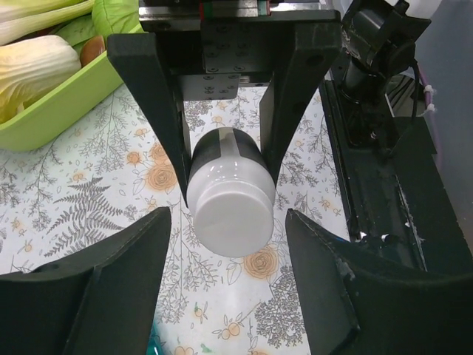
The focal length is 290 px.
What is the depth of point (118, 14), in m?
0.43
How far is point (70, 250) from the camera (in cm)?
35.5
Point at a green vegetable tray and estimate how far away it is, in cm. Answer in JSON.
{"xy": [52, 115], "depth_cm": 39.3}
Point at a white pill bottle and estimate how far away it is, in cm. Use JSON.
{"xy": [230, 188], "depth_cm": 13.6}
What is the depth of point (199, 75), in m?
0.17
